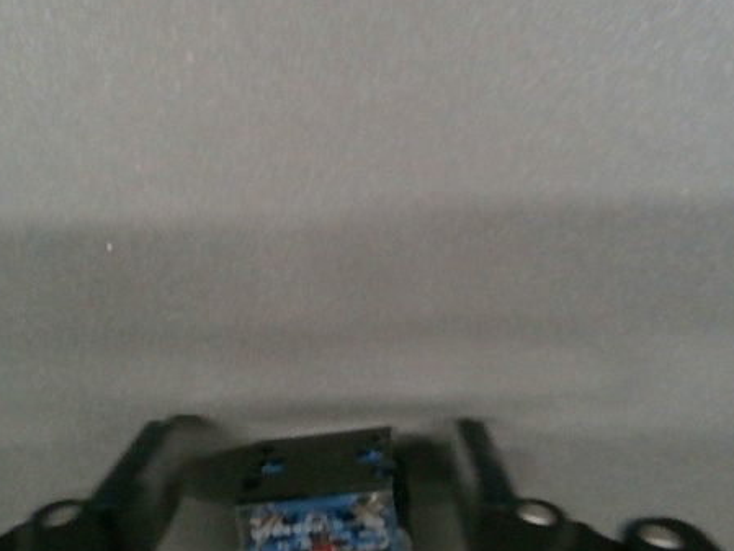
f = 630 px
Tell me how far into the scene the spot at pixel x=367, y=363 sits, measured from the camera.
about 15.2 centimeters
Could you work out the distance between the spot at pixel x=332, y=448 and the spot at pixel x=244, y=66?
about 9.0 centimeters
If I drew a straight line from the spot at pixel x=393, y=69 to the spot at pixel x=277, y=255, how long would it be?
about 5.0 centimeters
